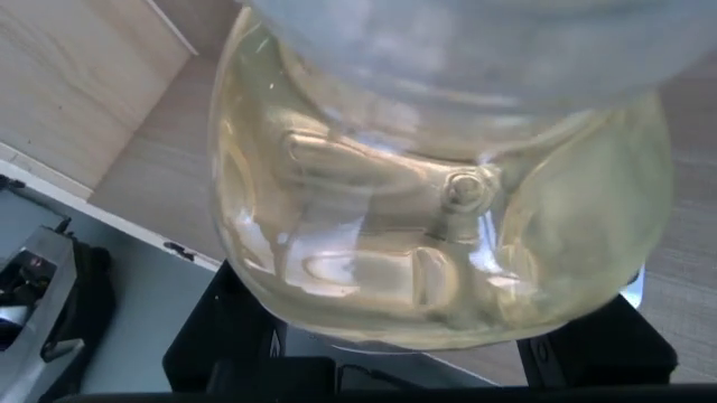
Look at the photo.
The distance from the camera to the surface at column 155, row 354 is 1246 mm.
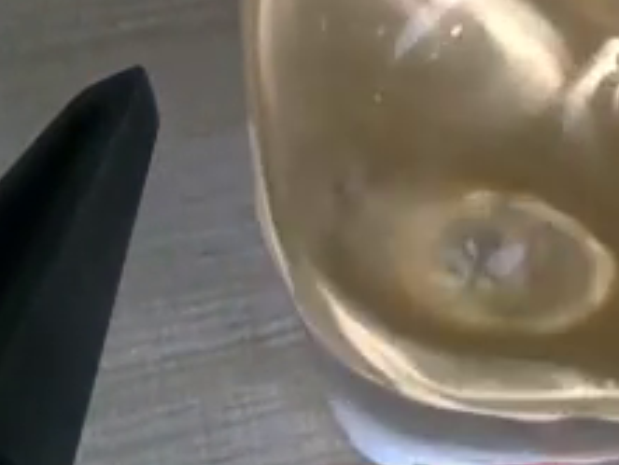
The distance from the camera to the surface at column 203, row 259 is 214 mm.
